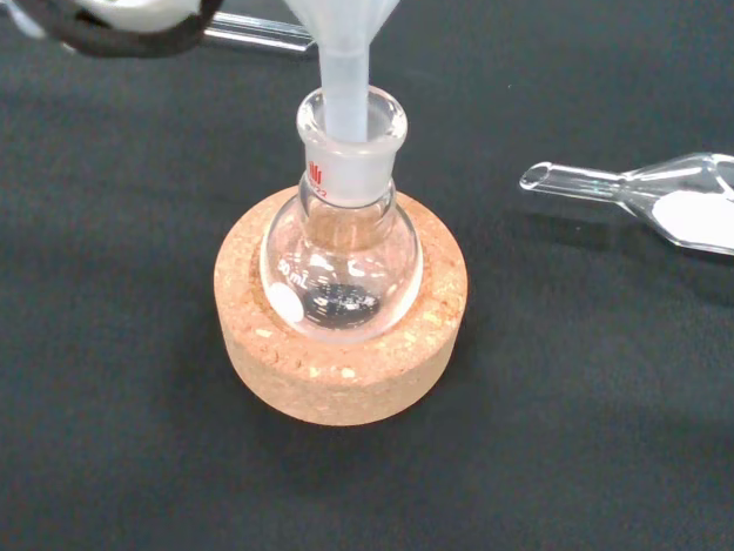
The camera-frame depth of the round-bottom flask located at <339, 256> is 19.9 cm.
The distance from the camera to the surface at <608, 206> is 28.7 cm.
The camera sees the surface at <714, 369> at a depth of 24.5 cm.
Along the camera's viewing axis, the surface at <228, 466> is 21.4 cm out.
